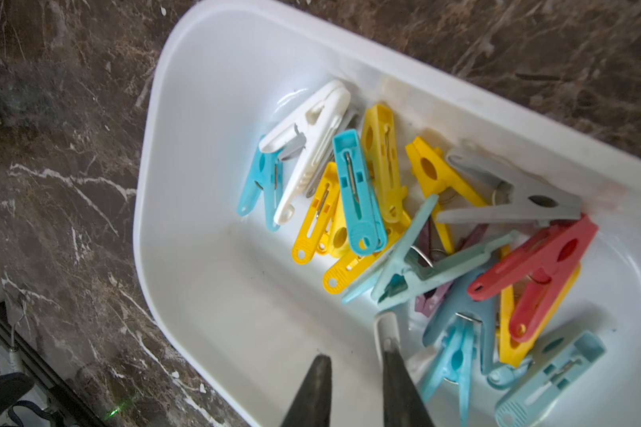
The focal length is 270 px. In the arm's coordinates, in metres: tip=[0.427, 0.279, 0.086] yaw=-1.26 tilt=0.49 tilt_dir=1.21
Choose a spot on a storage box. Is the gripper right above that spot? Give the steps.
Storage box: pixel (224, 309)
Where the gripper would land: (391, 309)
Gap right in the picture ≈ -0.106 m
Gap up in the picture ≈ -0.016 m
Picture right, in the arm's axes = (cos(yaw), sin(yaw)) = (cos(-1.26), sin(-1.26)) = (0.306, -0.952)
Picture up, in the arm's axes = (-sin(yaw), cos(yaw)) = (0.952, 0.306)
Move = gap right × picture right + gap up × picture up = -0.106 × (0.306, -0.952) + (-0.016) × (0.952, 0.306) = (-0.048, 0.096) m
Target = tip + move = (0.427, 0.279) + (-0.048, 0.096) = (0.379, 0.375) m
Distance to move = √((-0.048)² + 0.096²) = 0.107 m
Lined up (within 0.02 m)? 0.107 ≥ 0.02, so no
